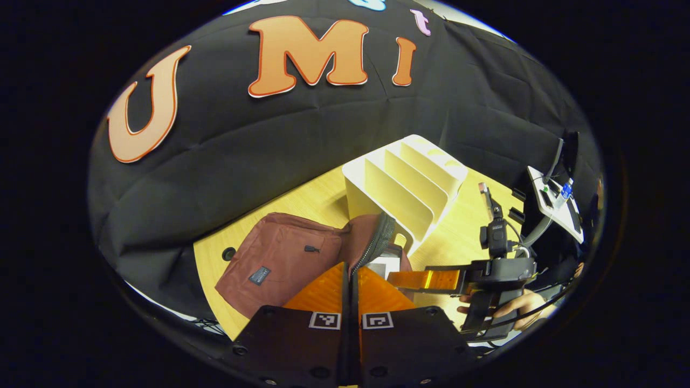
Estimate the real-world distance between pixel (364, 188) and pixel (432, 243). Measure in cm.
approx. 26.7 centimeters
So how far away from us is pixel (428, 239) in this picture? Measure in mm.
approx. 424 millimeters
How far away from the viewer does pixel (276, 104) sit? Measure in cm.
approx. 35.3 centimeters
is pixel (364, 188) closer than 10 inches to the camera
nope
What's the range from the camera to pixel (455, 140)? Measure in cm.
approx. 104.5 centimeters
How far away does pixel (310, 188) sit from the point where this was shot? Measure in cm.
approx. 62.0 centimeters
